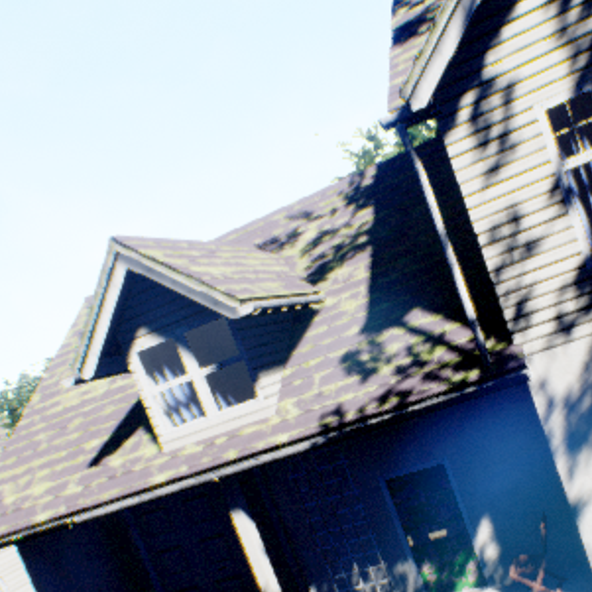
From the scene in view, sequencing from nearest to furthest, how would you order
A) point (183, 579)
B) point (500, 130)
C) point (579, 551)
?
1. point (500, 130)
2. point (579, 551)
3. point (183, 579)

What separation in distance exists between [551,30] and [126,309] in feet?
23.7

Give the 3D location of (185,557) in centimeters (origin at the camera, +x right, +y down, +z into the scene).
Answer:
(-227, 558, 1337)

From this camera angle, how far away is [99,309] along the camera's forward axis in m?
10.1

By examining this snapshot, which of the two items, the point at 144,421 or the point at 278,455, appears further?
the point at 144,421

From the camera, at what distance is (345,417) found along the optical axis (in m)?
8.63

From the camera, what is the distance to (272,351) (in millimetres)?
10242

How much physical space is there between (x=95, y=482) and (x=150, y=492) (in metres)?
1.31

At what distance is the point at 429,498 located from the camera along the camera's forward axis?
968 centimetres

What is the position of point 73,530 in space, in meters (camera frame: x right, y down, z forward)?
(-4.36, 4.80, 13.27)

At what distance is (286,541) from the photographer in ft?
40.2

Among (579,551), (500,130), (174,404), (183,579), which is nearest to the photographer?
(500,130)

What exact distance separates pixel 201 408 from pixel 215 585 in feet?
16.5

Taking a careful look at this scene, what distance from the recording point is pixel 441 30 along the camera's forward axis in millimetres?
7457

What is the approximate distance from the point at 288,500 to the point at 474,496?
329cm

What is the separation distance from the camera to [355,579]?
1026cm

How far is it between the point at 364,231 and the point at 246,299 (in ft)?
12.3

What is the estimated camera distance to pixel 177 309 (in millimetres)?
10204

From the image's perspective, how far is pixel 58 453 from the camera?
12.4 meters

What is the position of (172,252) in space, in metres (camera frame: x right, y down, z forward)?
(-1.75, -0.56, 10.25)

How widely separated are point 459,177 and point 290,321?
14.0ft

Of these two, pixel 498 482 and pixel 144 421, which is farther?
pixel 144 421
